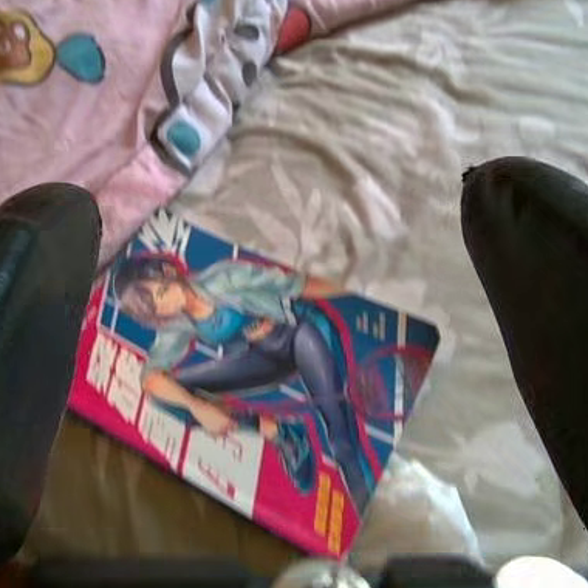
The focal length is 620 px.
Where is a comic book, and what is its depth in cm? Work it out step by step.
Pixel: (263, 382)
Edges: (193, 483), (287, 268)
Span in the image = √((287 - 193)² + (483 - 268)²) = 235 px
Physical span ≈ 15.3 cm
Distance = focal length · physical span / span in the image = 620 · 15.3 / 235 = 40.4 cm
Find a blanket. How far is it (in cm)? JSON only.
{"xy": [92, 54], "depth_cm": 52.2}
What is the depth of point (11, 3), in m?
0.528
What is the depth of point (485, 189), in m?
0.096
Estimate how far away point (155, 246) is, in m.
0.445
